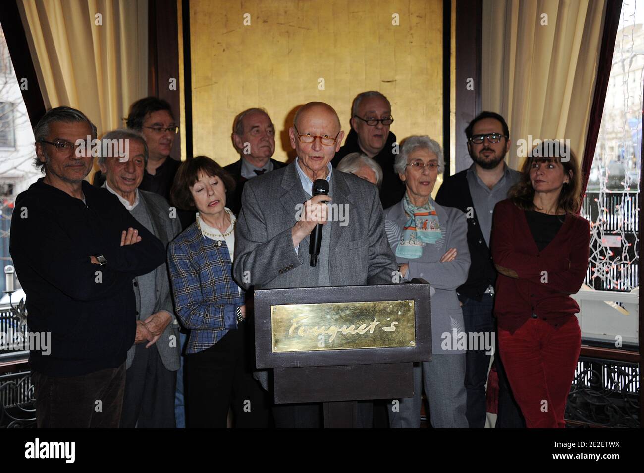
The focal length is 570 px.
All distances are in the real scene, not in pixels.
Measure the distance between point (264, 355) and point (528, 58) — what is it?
3.21 m

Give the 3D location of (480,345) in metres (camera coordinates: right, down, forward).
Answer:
(0.90, 0.62, 3.22)

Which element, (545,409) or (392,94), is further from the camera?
(392,94)

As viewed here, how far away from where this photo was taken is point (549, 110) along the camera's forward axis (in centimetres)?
378

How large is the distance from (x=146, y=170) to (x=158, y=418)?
1467 millimetres

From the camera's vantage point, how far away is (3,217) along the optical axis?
3516mm

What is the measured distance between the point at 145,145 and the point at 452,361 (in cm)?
198

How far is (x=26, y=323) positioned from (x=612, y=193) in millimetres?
3851

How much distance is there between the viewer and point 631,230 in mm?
3658

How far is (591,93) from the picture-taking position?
3660mm

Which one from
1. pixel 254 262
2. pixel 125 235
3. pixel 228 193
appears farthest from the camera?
pixel 228 193

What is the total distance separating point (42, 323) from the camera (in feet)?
8.08

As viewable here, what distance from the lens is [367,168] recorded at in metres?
3.11

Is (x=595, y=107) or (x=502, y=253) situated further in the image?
(x=595, y=107)

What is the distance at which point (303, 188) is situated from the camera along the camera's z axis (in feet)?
7.59

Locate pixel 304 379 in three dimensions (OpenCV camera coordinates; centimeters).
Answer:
(-5, 41, 162)

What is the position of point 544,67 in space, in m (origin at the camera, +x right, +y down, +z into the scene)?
(1.50, -1.14, 3.83)

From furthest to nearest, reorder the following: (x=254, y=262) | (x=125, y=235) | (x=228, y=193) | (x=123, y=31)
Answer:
(x=123, y=31) → (x=228, y=193) → (x=125, y=235) → (x=254, y=262)

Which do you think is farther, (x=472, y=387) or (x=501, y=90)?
(x=501, y=90)

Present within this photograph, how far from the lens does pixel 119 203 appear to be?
2793 millimetres

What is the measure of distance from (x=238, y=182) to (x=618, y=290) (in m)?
2.57

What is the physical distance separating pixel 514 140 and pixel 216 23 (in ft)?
7.55

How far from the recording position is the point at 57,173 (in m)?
2.55
